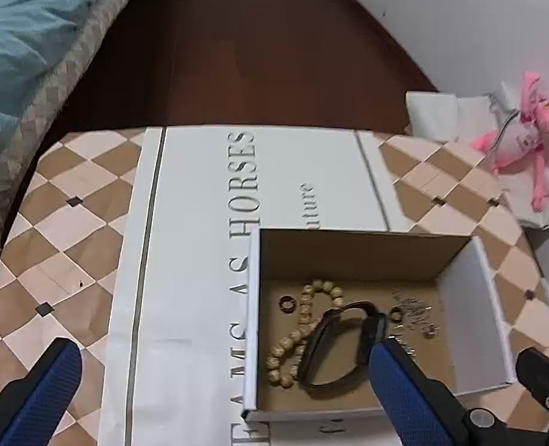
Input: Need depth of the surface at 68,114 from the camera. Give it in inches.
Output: The camera is 42.8 in from the surface at 68,114.
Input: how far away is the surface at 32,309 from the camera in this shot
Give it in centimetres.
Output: Its depth is about 25.4 cm.
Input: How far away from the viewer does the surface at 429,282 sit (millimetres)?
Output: The camera is 311 mm from the surface at 429,282.
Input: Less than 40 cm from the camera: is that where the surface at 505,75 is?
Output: No
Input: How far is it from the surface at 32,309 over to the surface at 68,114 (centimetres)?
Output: Best guess: 107.6 cm.
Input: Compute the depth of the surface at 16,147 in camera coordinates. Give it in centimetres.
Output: The depth is 39.3 cm.
